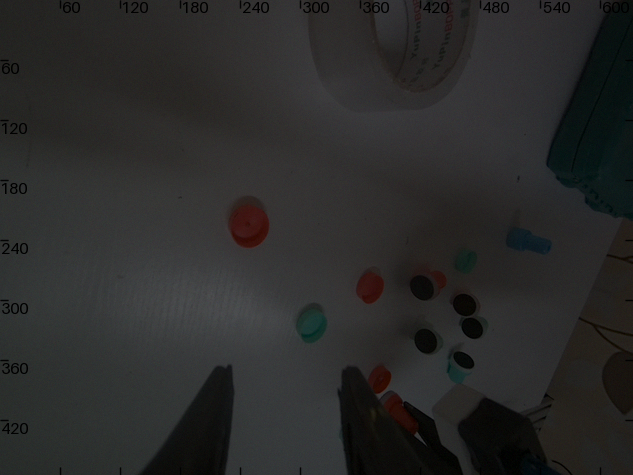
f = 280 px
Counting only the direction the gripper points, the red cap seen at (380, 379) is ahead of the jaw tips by one hundred thirty-five millimetres.
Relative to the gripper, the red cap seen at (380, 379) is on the right.
